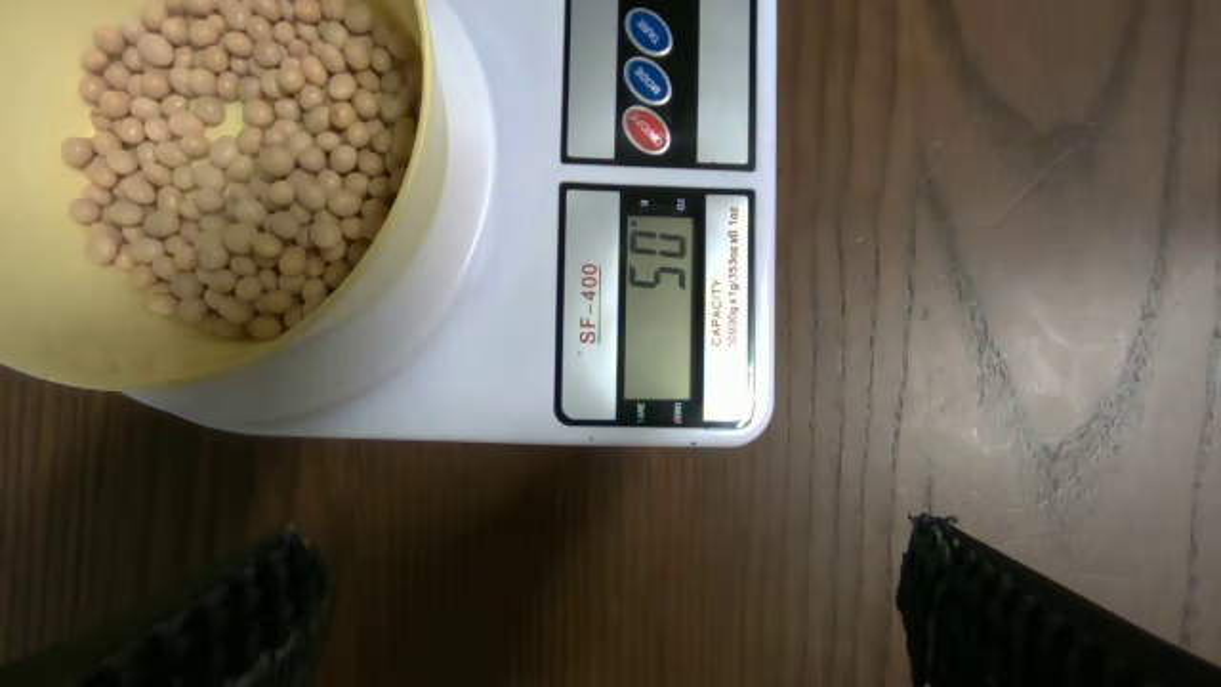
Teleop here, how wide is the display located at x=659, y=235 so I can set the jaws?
1.8 centimeters.
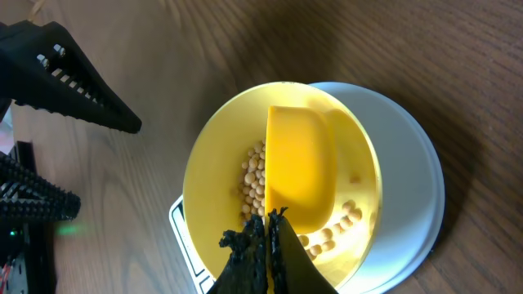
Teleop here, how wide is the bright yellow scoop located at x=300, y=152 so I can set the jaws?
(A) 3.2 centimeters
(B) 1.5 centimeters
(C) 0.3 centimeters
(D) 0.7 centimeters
A
